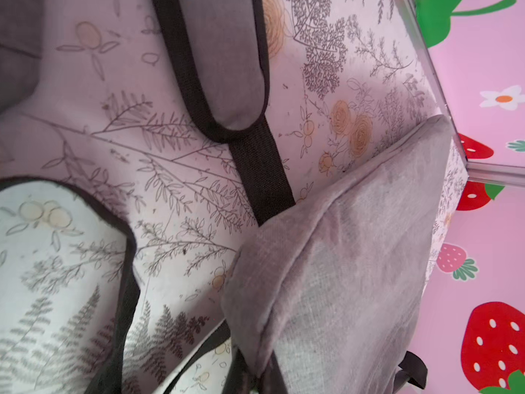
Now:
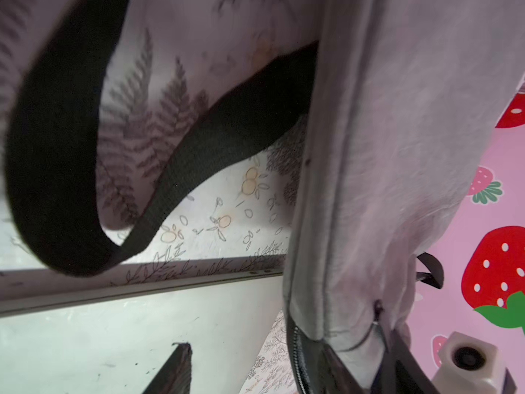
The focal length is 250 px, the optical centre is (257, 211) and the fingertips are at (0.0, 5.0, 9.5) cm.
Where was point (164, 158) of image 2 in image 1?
[158, 356]
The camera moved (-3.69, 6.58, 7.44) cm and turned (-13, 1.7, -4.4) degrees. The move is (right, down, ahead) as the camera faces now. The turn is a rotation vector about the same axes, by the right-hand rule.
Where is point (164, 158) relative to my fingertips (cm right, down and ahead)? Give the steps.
Match in image 1: (158, 356)
Lens distortion: small, but non-square pixels can throw off triangulation
Depth by eye ≈ 10.4 cm
Right of the camera = (x − centre x) × depth ÷ focal length = (164 − 257) × 10.4 ÷ 250 = -3.9 cm
Down from the camera = (y − centre y) × depth ÷ focal length = (158 − 211) × 10.4 ÷ 250 = -2.2 cm
From the fingertips = (right, down, depth) − fingertips = (-3.9, -2.2, 10.4) − (0.0, 5.0, 9.5) = (-3.9, -7.2, 0.9) cm
Between the fingers? no
